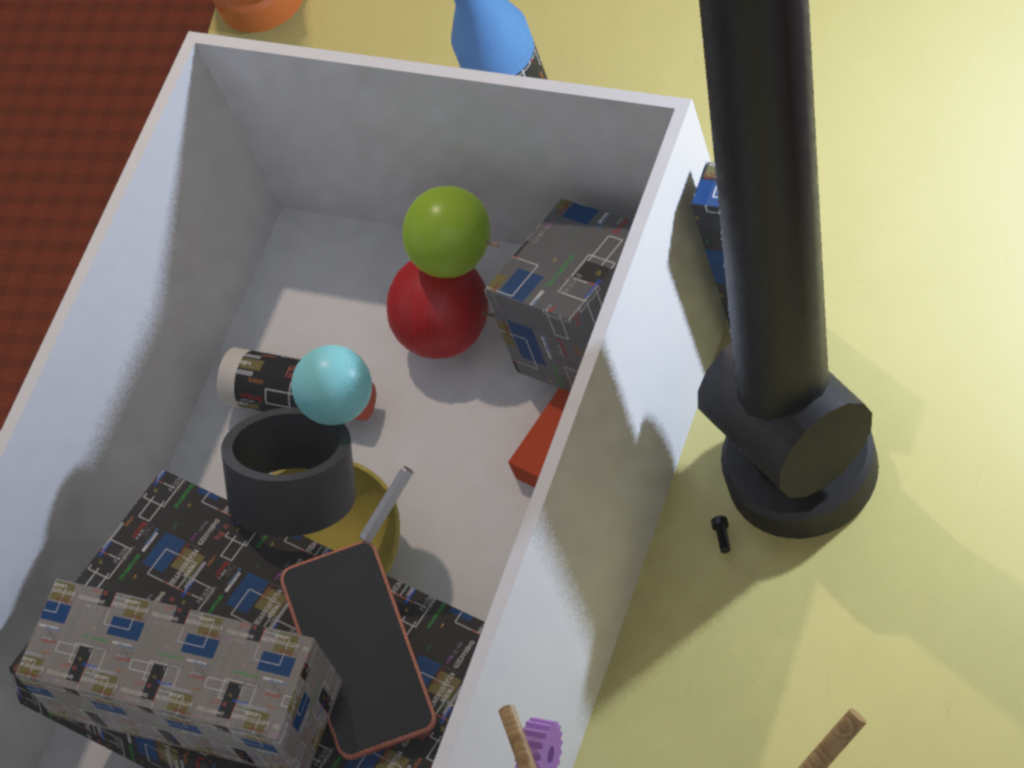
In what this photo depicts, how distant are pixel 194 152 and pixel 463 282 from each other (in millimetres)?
227

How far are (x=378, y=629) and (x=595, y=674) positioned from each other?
0.167 metres

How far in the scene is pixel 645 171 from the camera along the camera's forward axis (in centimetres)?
204.6

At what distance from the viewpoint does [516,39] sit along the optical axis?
212.6cm

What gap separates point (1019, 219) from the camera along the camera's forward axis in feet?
6.919

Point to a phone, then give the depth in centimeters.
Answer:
(360, 648), 190.4 centimeters

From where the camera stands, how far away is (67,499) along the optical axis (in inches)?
80.10

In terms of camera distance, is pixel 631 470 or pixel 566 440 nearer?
pixel 566 440

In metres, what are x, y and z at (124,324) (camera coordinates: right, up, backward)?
(-0.285, 0.044, -2.069)

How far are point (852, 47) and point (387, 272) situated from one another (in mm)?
409

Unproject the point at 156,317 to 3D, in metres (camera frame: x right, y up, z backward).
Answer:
(-0.267, 0.050, -2.113)

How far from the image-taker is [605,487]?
6.323 feet

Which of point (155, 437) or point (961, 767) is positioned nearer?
point (961, 767)

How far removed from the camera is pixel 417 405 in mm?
2146

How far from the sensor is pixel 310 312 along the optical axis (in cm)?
221.6

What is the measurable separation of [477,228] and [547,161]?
0.240 feet

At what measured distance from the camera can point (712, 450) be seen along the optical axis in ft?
6.783

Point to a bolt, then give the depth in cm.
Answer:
(721, 532), 201.9 cm
